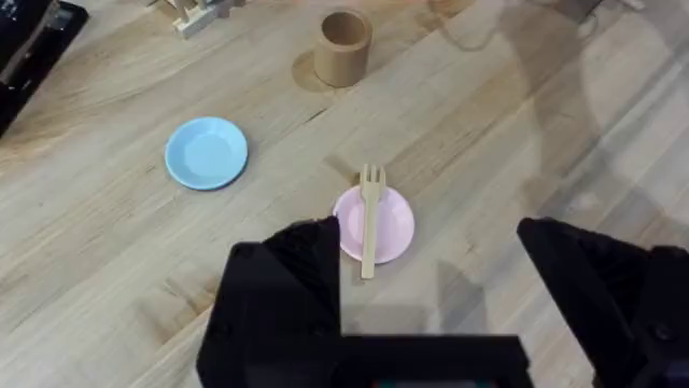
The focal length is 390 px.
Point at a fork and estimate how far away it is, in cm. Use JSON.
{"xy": [369, 219], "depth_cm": 37.4}
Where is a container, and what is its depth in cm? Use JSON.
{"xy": [345, 47], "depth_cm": 38.6}
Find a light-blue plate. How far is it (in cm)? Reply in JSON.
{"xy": [207, 153], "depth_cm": 39.3}
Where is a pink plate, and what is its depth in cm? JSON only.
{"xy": [390, 225], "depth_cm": 37.9}
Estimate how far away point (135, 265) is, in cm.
35.4
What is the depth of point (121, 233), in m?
0.363
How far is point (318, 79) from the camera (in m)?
0.439
